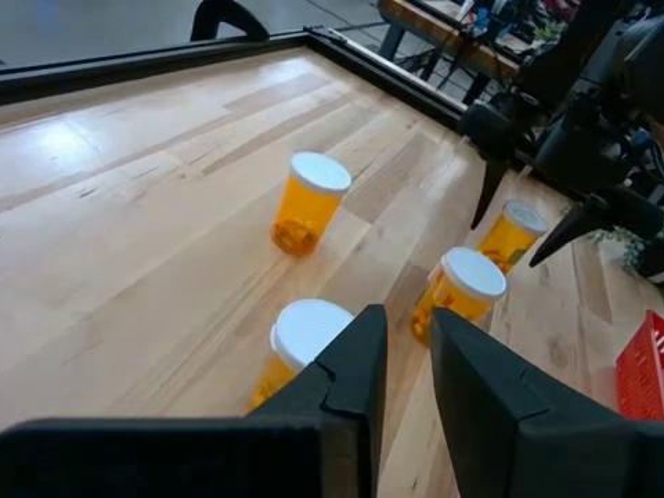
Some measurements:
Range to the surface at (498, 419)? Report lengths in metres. The surface at (498, 419) sits about 0.062 m away.
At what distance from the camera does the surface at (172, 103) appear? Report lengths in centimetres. Looks like 45.9 cm.
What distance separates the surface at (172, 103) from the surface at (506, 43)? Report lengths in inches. It's about 70.2 in.
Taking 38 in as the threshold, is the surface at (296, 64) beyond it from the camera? Nope
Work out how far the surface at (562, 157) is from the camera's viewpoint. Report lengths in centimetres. I'd estimate 31.6 cm.
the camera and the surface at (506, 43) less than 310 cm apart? Yep
